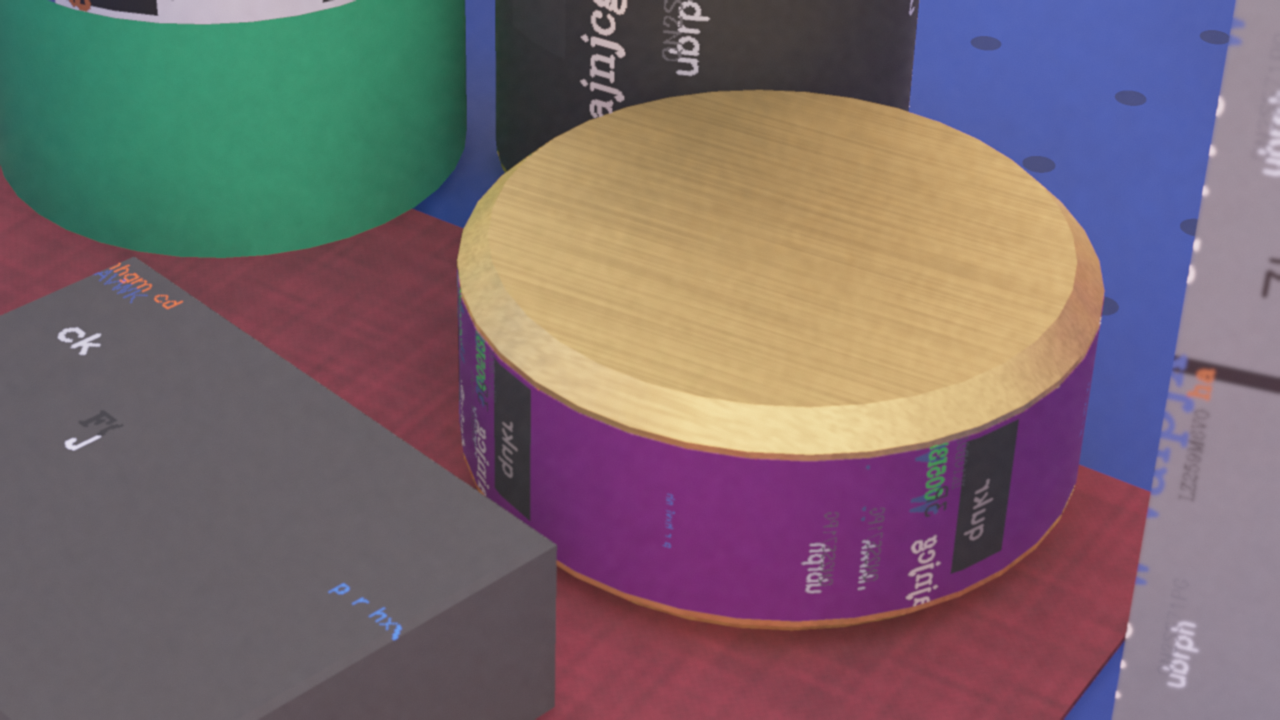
Between the can at [776, 356] and the spot at pixel [1122, 571], the distance is 5.9 cm.
The spot at pixel [784, 574] lies at roughly 32.7 cm from the camera.
distance from the spot at pixel [473, 459] to the spot at pixel [784, 574] is roughly 4.9 cm
The distance from the camera to the spot at pixel [1112, 130] comes out to 44.6 cm.
The can at [776, 356] is at a depth of 32.6 cm.
